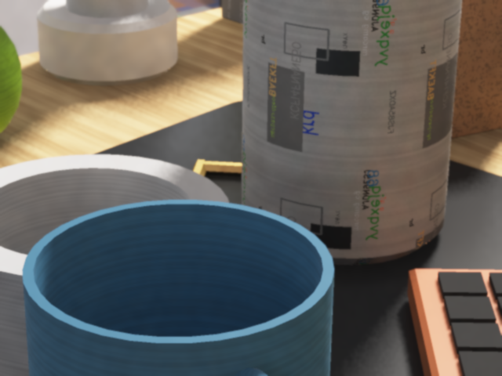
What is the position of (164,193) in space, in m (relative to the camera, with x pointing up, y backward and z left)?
(-0.002, -0.483, 0.032)

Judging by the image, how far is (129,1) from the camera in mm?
717

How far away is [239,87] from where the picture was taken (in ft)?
2.358

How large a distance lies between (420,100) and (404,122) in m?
0.010

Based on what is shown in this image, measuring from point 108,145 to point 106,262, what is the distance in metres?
0.251

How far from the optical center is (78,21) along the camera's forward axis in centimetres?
70.9

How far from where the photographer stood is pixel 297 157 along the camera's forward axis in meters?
0.504

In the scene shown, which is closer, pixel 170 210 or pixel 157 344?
pixel 157 344

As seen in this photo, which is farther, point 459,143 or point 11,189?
point 459,143

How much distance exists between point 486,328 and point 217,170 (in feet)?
0.633

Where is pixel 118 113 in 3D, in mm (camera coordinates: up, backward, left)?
(39, -680, 69)

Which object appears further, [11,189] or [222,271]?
[11,189]

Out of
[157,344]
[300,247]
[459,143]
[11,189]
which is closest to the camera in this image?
[157,344]

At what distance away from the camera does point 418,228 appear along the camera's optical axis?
0.522m

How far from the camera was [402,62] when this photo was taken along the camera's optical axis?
1.595 feet

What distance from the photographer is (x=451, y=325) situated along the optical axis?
44.8 cm

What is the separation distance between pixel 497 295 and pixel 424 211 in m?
0.063

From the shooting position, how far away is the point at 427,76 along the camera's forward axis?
49.5cm

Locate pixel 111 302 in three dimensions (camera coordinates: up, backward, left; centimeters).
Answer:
(-3.5, -40.0, 4.3)

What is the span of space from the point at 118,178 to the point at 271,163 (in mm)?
63

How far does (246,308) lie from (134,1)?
0.352 metres

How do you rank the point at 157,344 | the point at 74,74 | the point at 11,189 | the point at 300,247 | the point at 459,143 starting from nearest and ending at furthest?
the point at 157,344
the point at 300,247
the point at 11,189
the point at 459,143
the point at 74,74

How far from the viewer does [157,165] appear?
0.492 metres
